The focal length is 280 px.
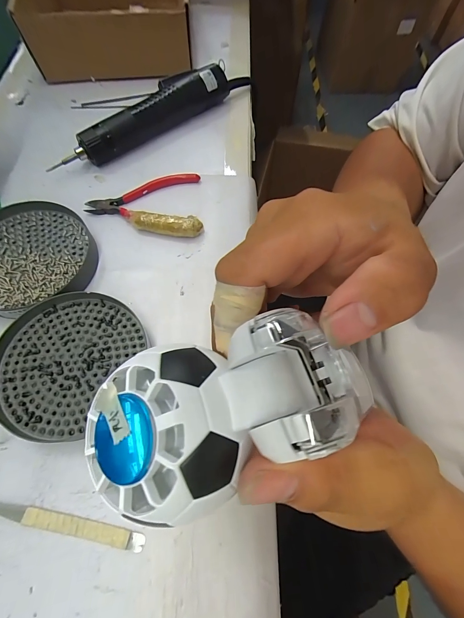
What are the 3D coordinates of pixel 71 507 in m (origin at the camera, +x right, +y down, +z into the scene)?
(-0.109, 0.135, 0.190)

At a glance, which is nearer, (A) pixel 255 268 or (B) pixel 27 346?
(A) pixel 255 268

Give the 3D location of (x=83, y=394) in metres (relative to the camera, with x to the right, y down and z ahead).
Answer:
(-0.112, 0.065, 0.213)

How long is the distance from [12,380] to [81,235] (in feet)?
0.46

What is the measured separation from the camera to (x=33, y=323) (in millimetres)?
236

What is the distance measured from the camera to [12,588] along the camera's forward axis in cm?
17.3

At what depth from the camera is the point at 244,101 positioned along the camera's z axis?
39.7 centimetres

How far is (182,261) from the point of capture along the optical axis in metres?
0.28

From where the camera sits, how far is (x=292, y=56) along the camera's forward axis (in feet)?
3.36

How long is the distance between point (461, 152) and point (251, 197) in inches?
7.43

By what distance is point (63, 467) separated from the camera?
20.2 cm

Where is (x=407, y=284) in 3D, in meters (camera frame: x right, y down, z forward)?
(0.055, -0.008, 0.087)

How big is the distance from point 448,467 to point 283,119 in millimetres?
1469

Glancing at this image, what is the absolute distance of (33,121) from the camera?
0.36m

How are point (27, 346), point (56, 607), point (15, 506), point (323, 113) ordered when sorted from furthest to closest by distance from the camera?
point (323, 113) → point (27, 346) → point (15, 506) → point (56, 607)

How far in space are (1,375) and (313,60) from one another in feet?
7.87

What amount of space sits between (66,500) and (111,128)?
1.123 ft

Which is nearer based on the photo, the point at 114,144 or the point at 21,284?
the point at 21,284

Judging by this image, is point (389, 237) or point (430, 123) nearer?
point (389, 237)

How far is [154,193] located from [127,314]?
0.483 feet

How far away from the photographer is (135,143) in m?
0.33

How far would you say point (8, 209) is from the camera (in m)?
0.28

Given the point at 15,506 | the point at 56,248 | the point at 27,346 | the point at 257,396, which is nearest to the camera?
the point at 257,396
